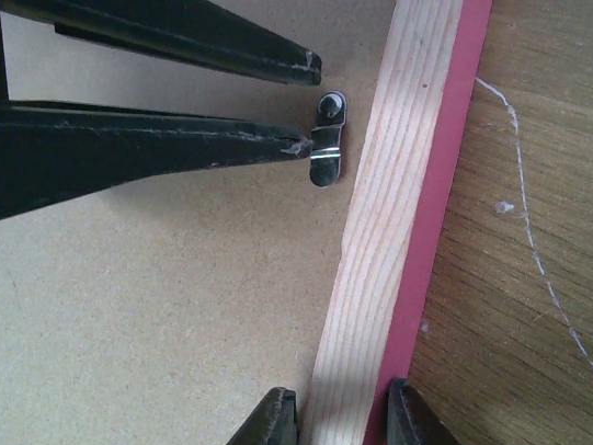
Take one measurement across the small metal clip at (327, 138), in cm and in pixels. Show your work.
Real size ≈ 2.5 cm
Edges: (322, 187), (332, 92)
Size in the image = √((332 - 322)² + (187 - 92)²) = 96 px
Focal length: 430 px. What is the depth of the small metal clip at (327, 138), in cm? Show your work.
Depth = focal length · real size / size in the image = 430 · 2.5 / 96 = 11.2 cm
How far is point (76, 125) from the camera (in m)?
0.067
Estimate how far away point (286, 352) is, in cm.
11.1
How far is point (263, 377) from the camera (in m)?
0.113
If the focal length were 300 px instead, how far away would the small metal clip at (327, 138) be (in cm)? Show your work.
Depth = focal length · real size / size in the image = 300 · 2.5 / 96 = 7.8 cm
